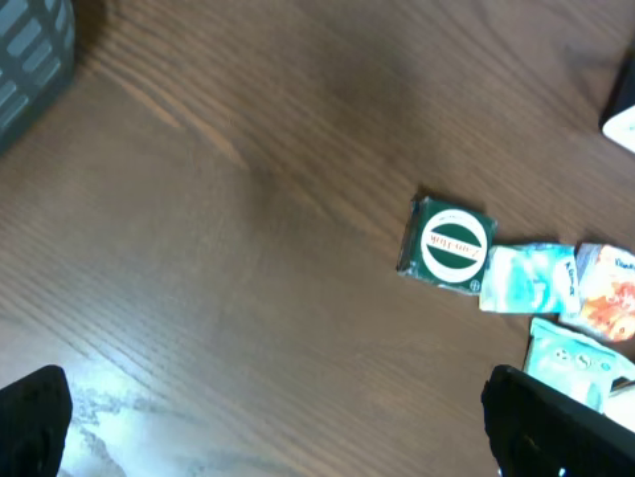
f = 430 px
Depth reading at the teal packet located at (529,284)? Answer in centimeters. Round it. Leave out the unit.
33
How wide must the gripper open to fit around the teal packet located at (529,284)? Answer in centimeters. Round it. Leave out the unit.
5
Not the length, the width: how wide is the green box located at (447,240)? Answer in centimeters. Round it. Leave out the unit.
6
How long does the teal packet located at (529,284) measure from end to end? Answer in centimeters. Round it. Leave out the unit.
8
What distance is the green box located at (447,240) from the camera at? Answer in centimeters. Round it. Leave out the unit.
33
